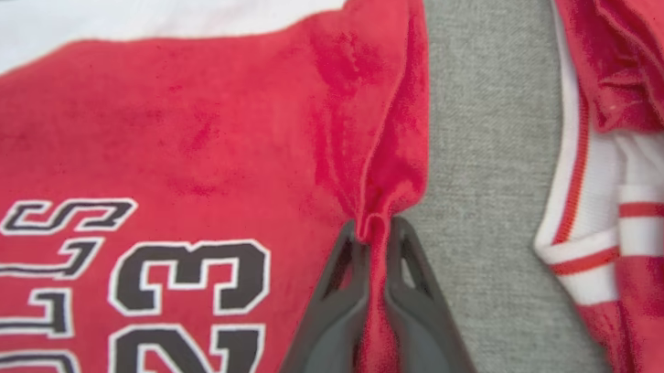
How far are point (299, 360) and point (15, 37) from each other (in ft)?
0.422

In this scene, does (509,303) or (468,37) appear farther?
(468,37)

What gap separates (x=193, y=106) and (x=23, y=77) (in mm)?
44

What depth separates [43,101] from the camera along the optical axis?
0.116m

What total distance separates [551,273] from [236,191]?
0.268 ft

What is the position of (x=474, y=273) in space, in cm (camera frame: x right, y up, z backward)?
(3.6, -2.2, -11.2)

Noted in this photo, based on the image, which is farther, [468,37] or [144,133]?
[468,37]

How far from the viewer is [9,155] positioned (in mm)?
115

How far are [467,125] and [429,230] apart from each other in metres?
0.033

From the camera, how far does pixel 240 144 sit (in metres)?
0.113

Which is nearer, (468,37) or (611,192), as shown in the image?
(611,192)

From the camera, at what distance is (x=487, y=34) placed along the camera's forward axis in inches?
5.40

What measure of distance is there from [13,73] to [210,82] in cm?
5.2

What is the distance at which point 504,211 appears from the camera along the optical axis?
117 millimetres

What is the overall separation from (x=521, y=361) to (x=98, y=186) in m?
0.111

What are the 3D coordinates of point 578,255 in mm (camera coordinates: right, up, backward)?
(61, -17, -107)

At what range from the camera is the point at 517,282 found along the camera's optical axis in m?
0.111

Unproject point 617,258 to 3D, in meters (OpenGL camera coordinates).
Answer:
(0.068, -0.017, -0.103)

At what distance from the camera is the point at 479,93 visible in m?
0.130

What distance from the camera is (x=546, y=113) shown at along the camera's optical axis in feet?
0.417

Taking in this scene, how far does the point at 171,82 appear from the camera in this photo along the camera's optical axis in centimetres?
11.8
